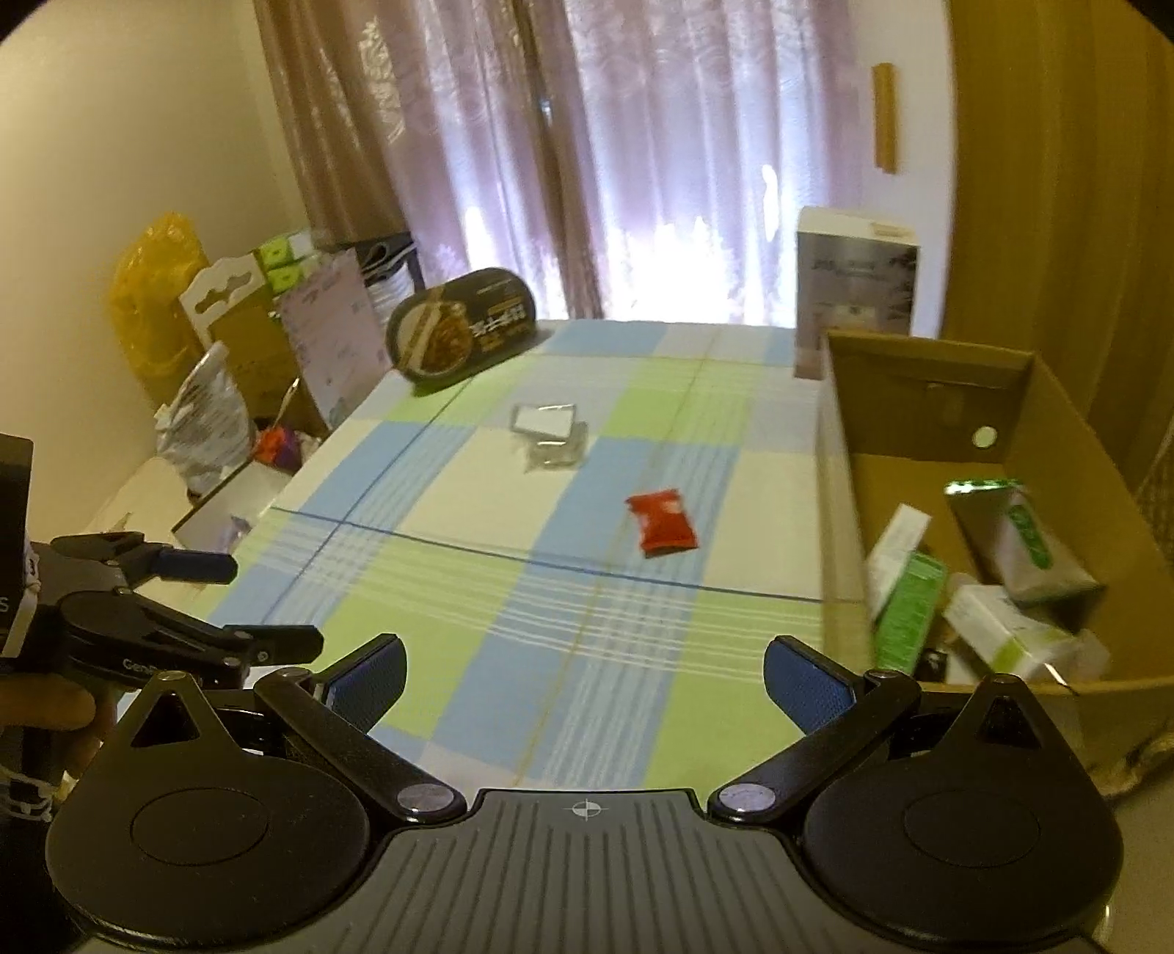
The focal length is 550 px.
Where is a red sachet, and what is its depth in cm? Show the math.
Pixel: (661, 519)
Opposite edges: (652, 491), (672, 553)
Size in pixels = √((672 - 652)² + (553 - 491)²) = 65 px
True size ≈ 5.6 cm
Distance = focal length × true size / size in pixels = 550 × 5.6 / 65 = 47.4 cm
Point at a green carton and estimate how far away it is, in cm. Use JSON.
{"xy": [908, 610], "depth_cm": 29.0}
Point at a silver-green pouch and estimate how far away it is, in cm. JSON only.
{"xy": [1024, 540], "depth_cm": 29.4}
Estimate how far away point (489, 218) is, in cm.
149.6
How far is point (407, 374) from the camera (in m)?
0.667
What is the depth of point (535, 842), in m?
0.051
